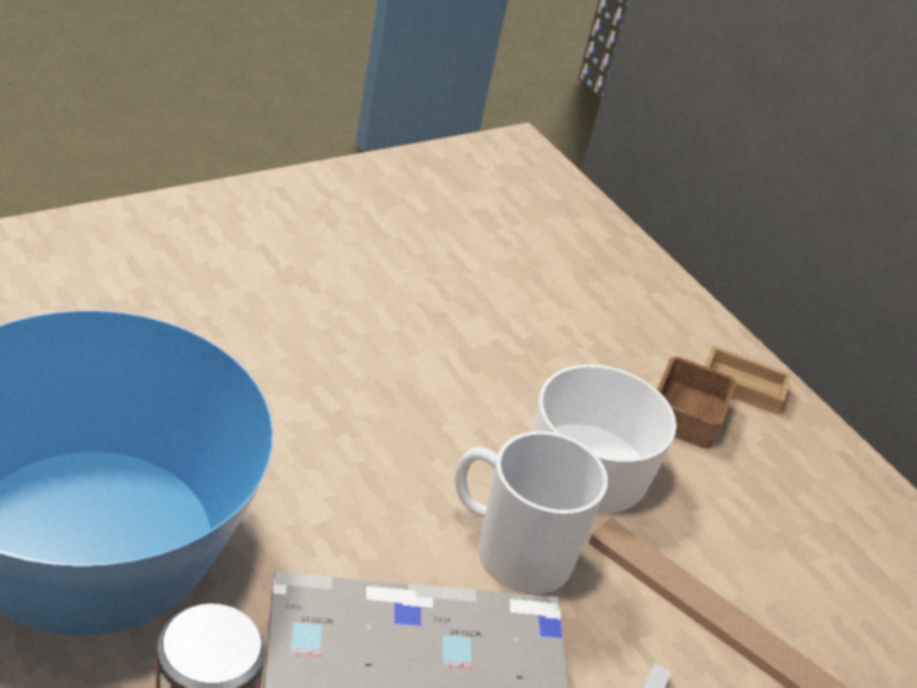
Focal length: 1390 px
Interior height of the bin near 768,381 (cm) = 1.4
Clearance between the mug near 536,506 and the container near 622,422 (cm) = 2.6
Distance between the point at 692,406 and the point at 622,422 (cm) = 9.2
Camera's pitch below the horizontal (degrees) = 39
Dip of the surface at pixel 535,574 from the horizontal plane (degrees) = 87
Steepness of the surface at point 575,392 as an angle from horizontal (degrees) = 86
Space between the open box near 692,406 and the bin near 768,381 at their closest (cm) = 0.8
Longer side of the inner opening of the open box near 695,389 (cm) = 6.8
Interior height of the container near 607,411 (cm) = 6.6
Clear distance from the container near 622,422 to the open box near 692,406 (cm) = 3.1
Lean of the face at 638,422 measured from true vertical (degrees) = 5
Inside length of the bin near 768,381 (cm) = 7.1
